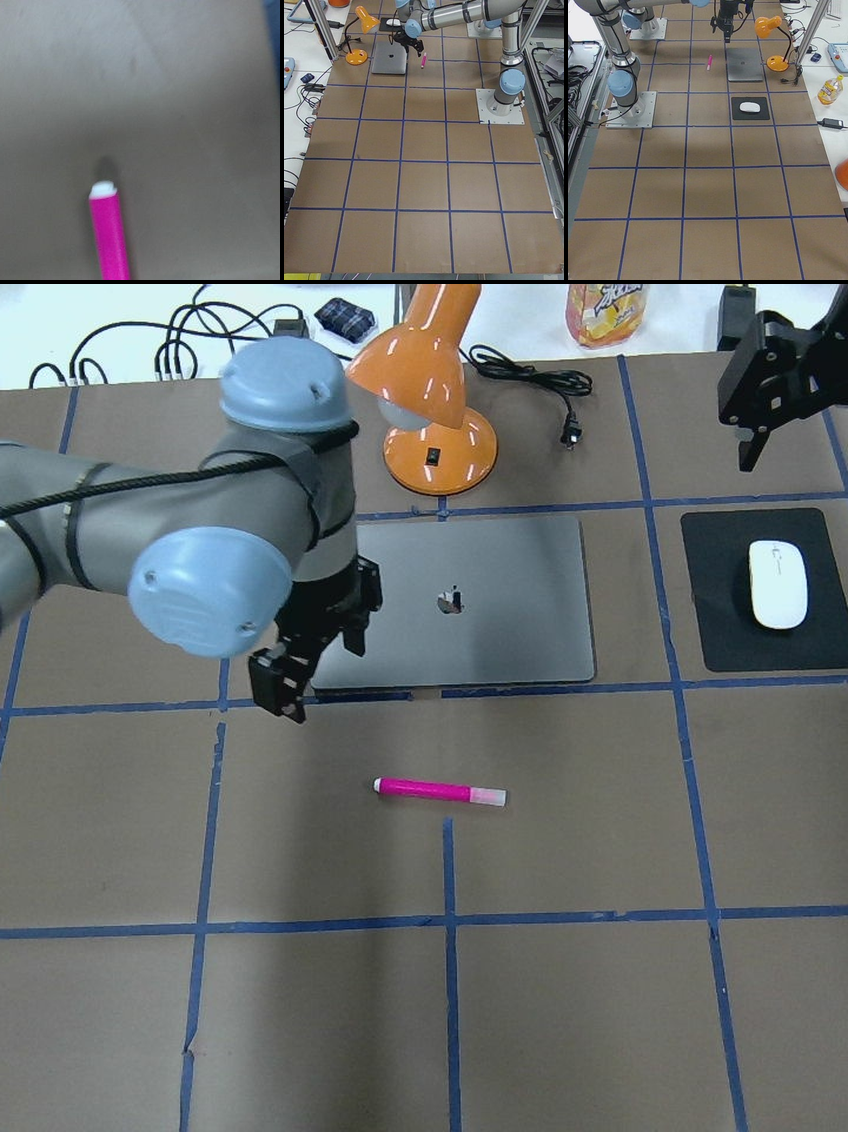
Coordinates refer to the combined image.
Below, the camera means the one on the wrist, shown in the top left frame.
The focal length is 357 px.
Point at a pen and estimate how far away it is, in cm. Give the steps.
Pixel: (114, 268)
Opposite edges: (101, 276), (129, 272)
Apparent size = √((129 − 101)² + (276 − 272)²) = 28 px
Actual size ≈ 1.8 cm
Depth = focal length × actual size / apparent size = 357 × 1.8 / 28 = 22.9 cm
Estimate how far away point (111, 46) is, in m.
0.192
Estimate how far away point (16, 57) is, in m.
0.202
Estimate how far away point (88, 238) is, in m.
0.224
